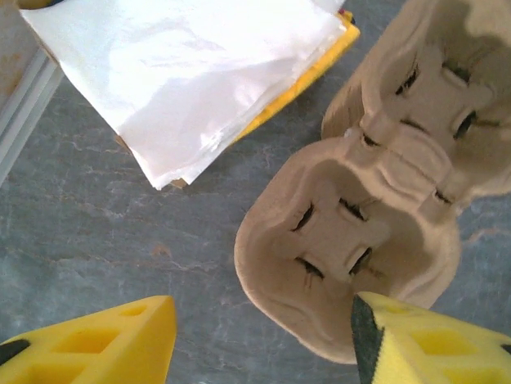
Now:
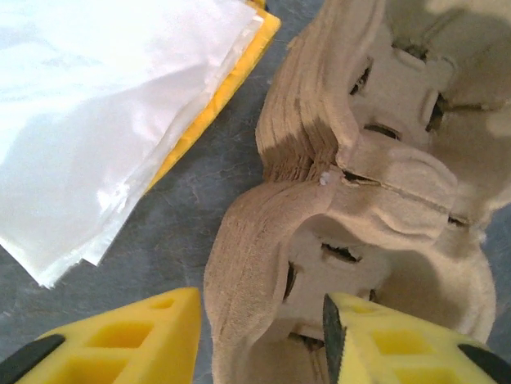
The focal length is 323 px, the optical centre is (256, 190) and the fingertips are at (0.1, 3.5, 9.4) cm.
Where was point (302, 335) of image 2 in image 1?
[305, 260]
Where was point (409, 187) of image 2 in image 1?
[408, 155]
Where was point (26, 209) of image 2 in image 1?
[153, 138]
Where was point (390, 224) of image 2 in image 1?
[387, 179]
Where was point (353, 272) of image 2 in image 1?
[358, 227]
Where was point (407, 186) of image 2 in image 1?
[407, 154]
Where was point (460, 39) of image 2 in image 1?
[497, 68]
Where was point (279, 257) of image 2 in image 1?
[301, 176]
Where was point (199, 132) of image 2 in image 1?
[279, 106]
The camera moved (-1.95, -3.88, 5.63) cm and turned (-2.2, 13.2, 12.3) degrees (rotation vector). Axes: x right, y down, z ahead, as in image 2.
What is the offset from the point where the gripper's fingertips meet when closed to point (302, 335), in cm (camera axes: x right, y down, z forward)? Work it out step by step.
Same point in image 1: (305, 260)
Lens distortion: small
Corrected for the turn = (305, 260) rotated by (2.2, -13.2, -12.3) degrees = (243, 242)
Parallax in y = 242 - 335 = -93 px
Pixels from centre = 242 - 190 = 52 px
Depth = (focal length * move down - pixels from centre * move ahead) / parallax = (323 * (-3.88) - 52 * 5.63) / (-93) = (-1253.24 - 292.76) / (-93) = -1546 / (-93) = 16.6 cm
Right of the camera = (x - centre x) * depth / focal length = (302 - 256) * 16.6 / 323 = 2.4 cm
Down from the camera = (y - centre y) * depth / focal length = (335 - 190) * 16.6 / 323 = 7.5 cm
From the fingertips = (right, down, depth) - fingertips = (2.4, 7.5, 16.6) - (0.1, 3.5, 9.4) = (2.3, 4.0, 7.2) cm
Would closing now pinch that exact spot? no
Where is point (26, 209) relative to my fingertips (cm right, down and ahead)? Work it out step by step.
Same point in image 1: (153, 138)
Lens distortion: small
Corrected for the turn = (153, 138) rotated by (2.2, -13.2, -12.3) degrees = (51, 153)
Parallax in y = 153 - 209 = -56 px
Pixels from centre = 153 - 190 = -37 px
Depth = (focal length * move down - pixels from centre * move ahead) / parallax = (323 * (-3.88) - (-37) * 5.63) / (-56) = (-1253.24 - (-208.31)) / (-56) = -1044.93 / (-56) = 18.7 cm
Right of the camera: about -13.5 cm
Down from the camera: about 1.1 cm
From the fingertips = (right, down, depth) - fingertips = (-13.5, 1.1, 18.7) - (0.1, 3.5, 9.4) = (-13.6, -2.4, 9.3) cm
Would closing now pinch that exact spot? no
